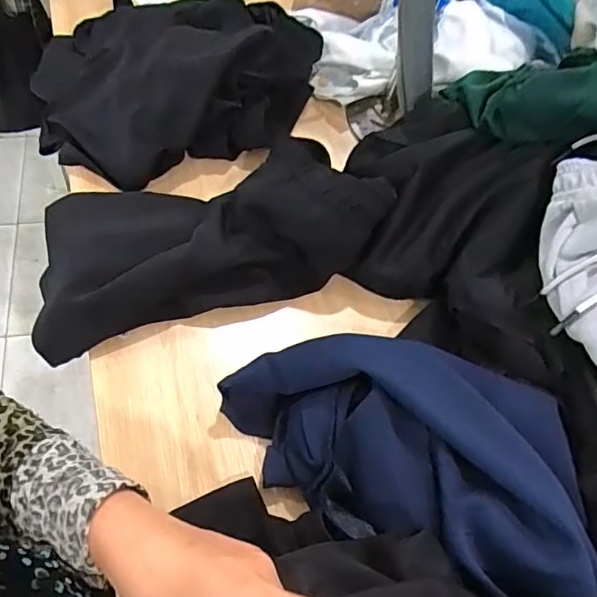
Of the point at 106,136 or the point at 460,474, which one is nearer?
the point at 460,474

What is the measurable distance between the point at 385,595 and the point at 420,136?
496 millimetres

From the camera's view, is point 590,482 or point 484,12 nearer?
point 590,482

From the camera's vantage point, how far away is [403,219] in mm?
605

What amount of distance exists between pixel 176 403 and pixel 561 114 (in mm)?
478

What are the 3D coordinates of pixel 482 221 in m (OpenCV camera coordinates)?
(0.179, -0.076, 0.579)

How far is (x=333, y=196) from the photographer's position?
562 millimetres

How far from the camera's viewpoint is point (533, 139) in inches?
23.65

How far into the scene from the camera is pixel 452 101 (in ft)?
2.169

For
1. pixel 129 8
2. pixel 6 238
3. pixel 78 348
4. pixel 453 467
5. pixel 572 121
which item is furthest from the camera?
pixel 6 238

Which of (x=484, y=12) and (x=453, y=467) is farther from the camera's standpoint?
(x=484, y=12)

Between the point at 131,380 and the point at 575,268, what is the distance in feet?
1.385

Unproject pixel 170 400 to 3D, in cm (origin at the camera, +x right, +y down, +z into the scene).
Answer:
(-13.4, 10.6, 50.8)

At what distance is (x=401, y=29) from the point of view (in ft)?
2.427

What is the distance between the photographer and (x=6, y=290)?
133.2cm

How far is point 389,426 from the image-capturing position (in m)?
0.426

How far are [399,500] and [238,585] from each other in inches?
7.90

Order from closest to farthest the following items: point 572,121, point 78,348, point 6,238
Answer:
1. point 78,348
2. point 572,121
3. point 6,238

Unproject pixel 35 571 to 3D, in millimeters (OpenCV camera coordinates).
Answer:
(-211, 220, 373)

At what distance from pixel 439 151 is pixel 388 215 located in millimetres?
103

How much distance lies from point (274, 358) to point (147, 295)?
159 mm

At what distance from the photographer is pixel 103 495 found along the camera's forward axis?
0.272 metres

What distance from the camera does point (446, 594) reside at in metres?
0.347
